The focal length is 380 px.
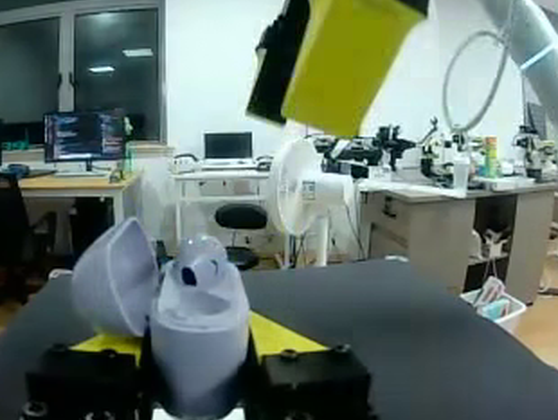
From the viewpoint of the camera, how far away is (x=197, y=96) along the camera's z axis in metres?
2.669

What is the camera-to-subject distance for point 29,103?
8.229 feet

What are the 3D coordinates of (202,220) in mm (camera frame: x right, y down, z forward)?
(-508, 74, 2499)

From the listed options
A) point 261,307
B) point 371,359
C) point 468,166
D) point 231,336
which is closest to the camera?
point 231,336

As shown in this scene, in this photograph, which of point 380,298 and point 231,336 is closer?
point 231,336

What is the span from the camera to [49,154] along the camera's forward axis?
2123mm

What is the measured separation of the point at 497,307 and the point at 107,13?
3196 millimetres

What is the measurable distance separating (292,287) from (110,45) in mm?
2728

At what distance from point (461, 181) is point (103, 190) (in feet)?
5.914

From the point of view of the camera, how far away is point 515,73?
2.739 m

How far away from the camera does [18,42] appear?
2378 millimetres

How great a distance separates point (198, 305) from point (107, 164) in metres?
2.487

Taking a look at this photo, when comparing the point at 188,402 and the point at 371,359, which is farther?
the point at 371,359

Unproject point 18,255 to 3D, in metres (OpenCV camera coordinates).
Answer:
(-1.270, 0.258, 1.556)

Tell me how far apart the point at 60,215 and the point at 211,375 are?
97.05 inches

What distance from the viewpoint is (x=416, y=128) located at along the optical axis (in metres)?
2.855

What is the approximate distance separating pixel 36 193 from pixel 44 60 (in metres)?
1.426

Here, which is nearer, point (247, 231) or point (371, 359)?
point (371, 359)

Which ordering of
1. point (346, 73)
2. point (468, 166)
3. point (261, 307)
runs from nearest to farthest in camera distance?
point (346, 73) < point (261, 307) < point (468, 166)

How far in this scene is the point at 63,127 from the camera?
2126 mm

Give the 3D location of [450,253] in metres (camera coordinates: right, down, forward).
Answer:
(0.775, 0.203, 1.568)

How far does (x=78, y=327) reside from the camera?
44.7cm

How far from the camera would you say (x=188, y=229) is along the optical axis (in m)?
2.505
